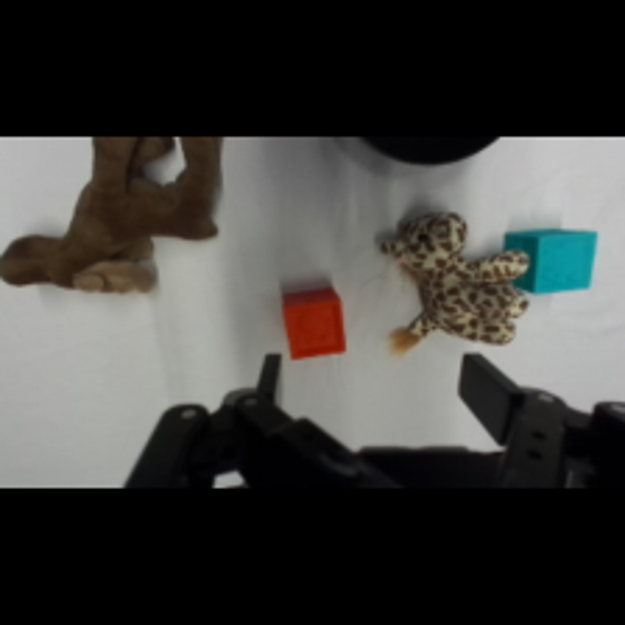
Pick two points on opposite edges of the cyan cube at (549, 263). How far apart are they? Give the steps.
True span ≈ 5.9 cm
Endpoints: (549, 230), (549, 291)
Apparent span = 291 - 230 = 61 px
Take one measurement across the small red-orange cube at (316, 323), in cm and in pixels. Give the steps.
True span ≈ 5.4 cm
Endpoints: (286, 328), (341, 320)
Apparent span = √((341 - 286)² + (328 - 320)²) = 56 px
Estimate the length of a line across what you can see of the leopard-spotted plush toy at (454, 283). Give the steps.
True span ≈ 11.9 cm
Endpoints: (451, 214), (458, 337)
Apparent span = √((458 - 451)² + (337 - 214)²) = 123 px
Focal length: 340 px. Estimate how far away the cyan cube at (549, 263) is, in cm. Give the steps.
Depth = focal length × true span / apparent span = 340 × 5.9 / 61 = 32.9 cm
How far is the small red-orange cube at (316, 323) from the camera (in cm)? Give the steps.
Depth = focal length × true span / apparent span = 340 × 5.4 / 56 = 32.8 cm
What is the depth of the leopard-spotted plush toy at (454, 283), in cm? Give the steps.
Depth = focal length × true span / apparent span = 340 × 11.9 / 123 = 32.9 cm
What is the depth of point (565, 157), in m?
0.348
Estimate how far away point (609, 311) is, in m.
0.399
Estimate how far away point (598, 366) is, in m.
0.420
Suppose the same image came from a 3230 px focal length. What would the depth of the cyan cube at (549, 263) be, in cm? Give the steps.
Depth = focal length × true span / apparent span = 3230 × 5.9 / 61 = 312.4 cm
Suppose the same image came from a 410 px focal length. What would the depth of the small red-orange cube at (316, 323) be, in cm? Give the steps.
Depth = focal length × true span / apparent span = 410 × 5.4 / 56 = 39.5 cm
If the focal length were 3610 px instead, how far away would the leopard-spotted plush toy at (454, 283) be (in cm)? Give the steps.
Depth = focal length × true span / apparent span = 3610 × 11.9 / 123 = 349.3 cm
